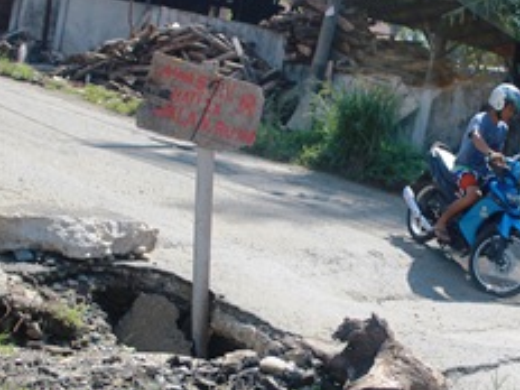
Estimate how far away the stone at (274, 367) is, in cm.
506.6
